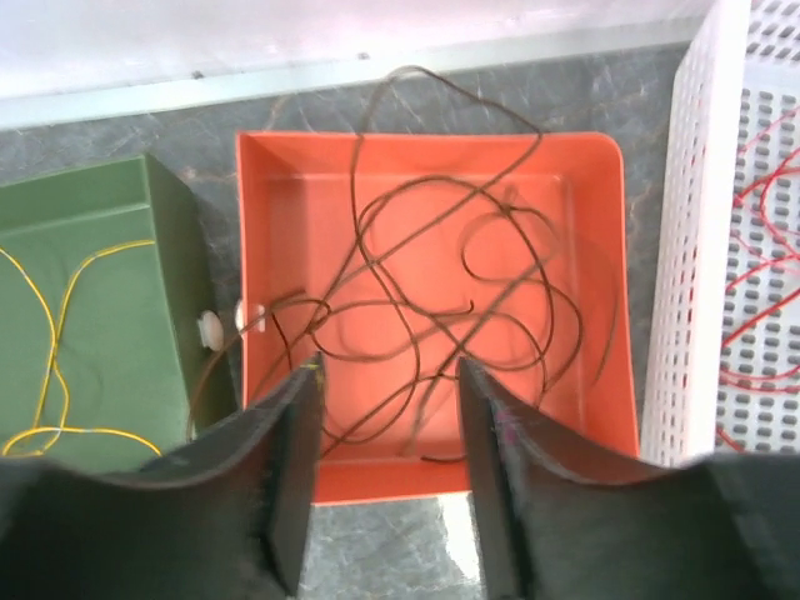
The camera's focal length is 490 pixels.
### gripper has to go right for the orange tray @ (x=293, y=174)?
Nope

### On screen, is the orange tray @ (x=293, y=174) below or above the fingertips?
Above

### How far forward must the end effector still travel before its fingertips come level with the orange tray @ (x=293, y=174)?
17.0 centimetres

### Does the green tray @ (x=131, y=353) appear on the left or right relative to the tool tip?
Left

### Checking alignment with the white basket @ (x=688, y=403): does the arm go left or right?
Right

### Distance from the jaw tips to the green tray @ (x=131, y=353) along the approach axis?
8.4 centimetres

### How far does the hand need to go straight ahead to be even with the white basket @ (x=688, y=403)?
1.9 centimetres

